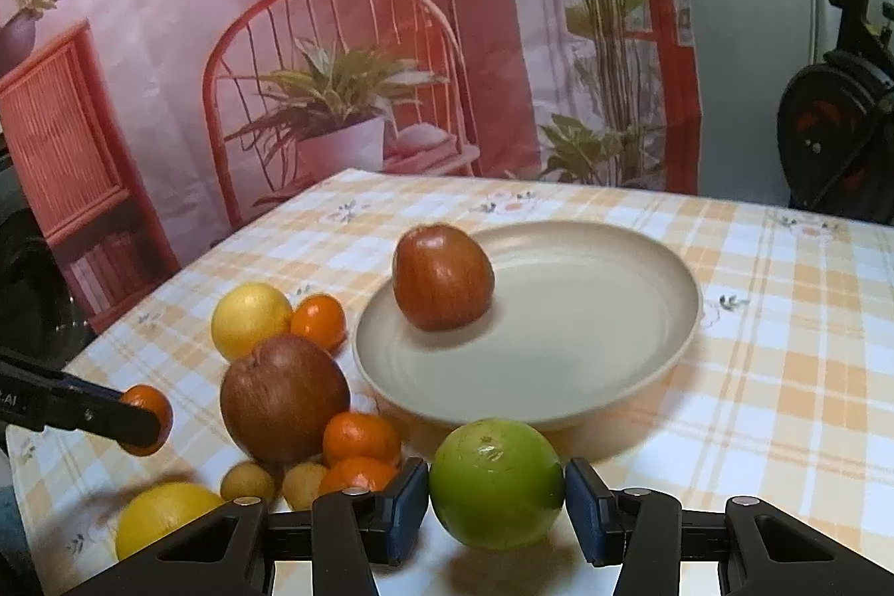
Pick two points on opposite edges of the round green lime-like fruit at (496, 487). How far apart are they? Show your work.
True size ≈ 3.7 cm
Endpoints: (496, 419), (496, 549)
Size in pixels = 549 − 419 = 130 px
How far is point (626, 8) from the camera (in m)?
0.73
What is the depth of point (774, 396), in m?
0.22
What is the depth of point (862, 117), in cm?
83.3
